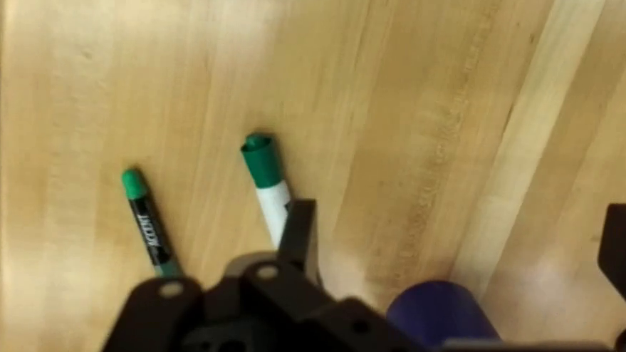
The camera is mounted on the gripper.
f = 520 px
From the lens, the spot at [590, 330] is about 34.3 centimetres away.
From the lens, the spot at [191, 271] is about 32.1 centimetres away.
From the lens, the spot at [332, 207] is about 30.2 centimetres away.
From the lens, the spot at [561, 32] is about 26.1 centimetres away.
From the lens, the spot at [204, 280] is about 32.3 centimetres away.
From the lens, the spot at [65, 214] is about 30.7 centimetres away.
